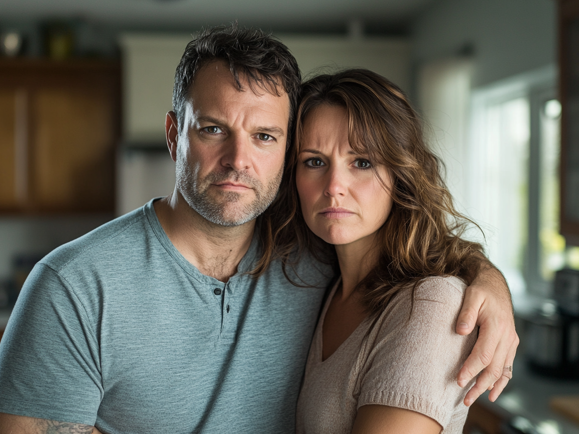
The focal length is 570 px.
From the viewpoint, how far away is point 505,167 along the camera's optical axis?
3.36 m

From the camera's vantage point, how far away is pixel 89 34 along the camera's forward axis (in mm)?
4344

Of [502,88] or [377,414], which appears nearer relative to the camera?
[377,414]

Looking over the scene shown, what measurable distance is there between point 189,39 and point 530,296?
2.73 metres

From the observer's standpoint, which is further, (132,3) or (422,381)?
(132,3)

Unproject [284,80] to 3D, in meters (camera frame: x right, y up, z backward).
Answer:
(-0.01, 0.31, -1.30)

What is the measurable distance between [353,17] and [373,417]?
144 inches

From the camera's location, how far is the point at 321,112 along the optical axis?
1.29 m

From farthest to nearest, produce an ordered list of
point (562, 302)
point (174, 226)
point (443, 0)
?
point (443, 0) > point (562, 302) > point (174, 226)

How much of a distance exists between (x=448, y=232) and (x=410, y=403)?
1.60ft

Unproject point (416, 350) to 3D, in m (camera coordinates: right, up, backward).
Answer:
(0.23, -0.24, -1.02)

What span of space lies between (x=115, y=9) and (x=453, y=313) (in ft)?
11.8

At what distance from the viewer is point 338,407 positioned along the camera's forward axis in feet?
3.79

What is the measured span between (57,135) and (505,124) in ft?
10.0

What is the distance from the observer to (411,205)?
1.28 meters

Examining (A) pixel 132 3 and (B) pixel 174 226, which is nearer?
(B) pixel 174 226

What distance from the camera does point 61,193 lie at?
4117mm

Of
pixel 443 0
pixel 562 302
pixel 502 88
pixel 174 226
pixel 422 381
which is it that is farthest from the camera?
pixel 443 0

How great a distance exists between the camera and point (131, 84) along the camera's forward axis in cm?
392

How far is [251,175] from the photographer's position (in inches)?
48.8

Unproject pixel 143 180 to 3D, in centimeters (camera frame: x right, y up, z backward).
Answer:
(-98, 25, -380)

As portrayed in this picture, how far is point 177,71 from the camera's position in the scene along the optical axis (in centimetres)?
139

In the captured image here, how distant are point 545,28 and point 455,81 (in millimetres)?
969
